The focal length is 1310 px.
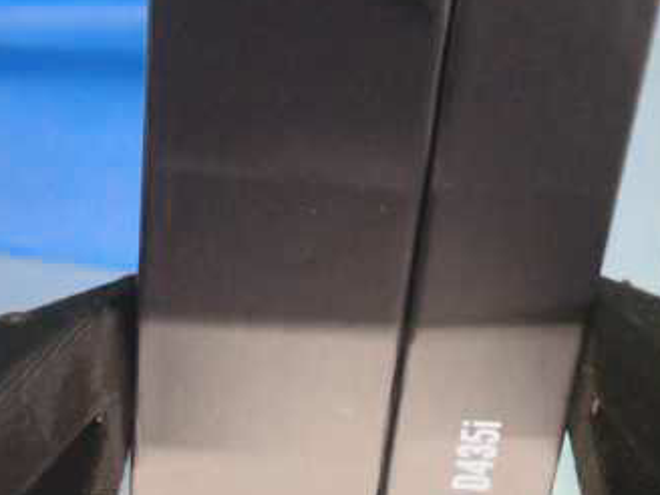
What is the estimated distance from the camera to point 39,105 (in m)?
0.406

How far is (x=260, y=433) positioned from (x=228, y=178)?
0.108ft

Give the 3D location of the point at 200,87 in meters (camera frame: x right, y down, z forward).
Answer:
(-0.013, -0.016, 0.130)

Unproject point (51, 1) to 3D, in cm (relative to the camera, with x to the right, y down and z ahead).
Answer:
(-8.4, -7.4, 39.7)

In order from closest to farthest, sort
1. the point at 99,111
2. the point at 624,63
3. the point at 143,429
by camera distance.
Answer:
the point at 624,63 → the point at 143,429 → the point at 99,111

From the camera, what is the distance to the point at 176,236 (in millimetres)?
139

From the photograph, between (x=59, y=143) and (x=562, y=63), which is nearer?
(x=562, y=63)

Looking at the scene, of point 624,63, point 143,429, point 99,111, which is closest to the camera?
point 624,63

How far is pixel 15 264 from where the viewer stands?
0.436 metres

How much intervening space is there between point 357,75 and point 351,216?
0.052ft

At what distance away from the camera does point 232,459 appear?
0.502 ft

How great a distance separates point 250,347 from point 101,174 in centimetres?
27.4

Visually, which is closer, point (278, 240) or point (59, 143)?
point (278, 240)

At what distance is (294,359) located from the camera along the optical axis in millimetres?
146

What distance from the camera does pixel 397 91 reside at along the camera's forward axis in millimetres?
131

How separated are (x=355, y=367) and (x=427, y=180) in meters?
0.024

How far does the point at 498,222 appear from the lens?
0.139 m

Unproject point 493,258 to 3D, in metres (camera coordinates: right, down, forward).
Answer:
(0.018, 0.001, 0.141)

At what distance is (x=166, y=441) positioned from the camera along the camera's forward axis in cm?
15.2

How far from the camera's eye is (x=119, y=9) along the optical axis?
39.5 centimetres

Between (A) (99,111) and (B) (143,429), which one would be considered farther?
(A) (99,111)
